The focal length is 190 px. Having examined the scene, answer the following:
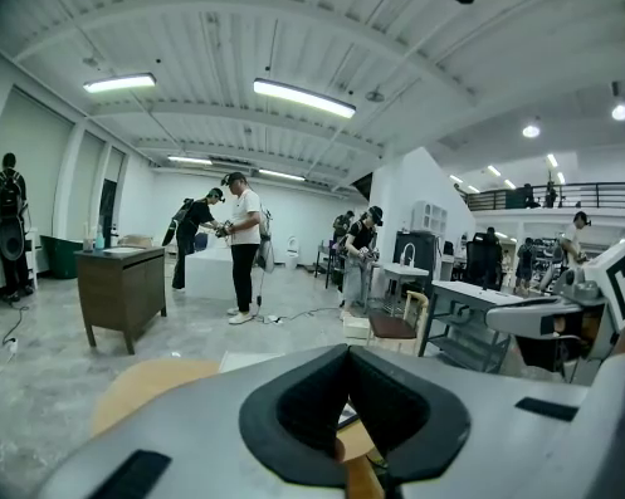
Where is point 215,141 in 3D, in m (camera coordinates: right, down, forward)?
(-2.254, -2.425, 3.855)

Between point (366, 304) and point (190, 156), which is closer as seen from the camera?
point (366, 304)

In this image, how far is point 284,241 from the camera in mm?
5757

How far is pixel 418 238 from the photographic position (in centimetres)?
251.1

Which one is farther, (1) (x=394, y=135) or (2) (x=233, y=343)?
(1) (x=394, y=135)

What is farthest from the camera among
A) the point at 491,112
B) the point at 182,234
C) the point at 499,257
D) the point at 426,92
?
the point at 182,234

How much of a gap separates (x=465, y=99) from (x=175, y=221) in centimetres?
413.1

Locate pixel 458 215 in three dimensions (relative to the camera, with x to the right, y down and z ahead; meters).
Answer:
(4.042, -0.999, 4.304)

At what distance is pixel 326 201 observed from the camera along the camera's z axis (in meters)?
5.972

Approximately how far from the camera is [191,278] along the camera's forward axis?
2.564 m

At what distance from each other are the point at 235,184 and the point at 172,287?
1.953 metres

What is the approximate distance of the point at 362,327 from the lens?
1904 mm

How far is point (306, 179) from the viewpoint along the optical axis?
17.327 ft

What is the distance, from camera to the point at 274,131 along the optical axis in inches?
130.86

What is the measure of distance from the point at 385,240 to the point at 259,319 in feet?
7.078

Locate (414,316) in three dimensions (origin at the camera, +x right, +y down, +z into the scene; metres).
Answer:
(1.367, 0.921, 2.246)

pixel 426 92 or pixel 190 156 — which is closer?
pixel 426 92

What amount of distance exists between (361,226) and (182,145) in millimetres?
4627

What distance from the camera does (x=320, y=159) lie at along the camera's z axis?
429.4cm

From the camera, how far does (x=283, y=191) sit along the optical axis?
5.642 m

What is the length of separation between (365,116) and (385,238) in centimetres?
191.0

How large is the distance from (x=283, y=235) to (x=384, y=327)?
4.754m

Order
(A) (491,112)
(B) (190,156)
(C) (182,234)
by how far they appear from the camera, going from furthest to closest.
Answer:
1. (B) (190,156)
2. (C) (182,234)
3. (A) (491,112)
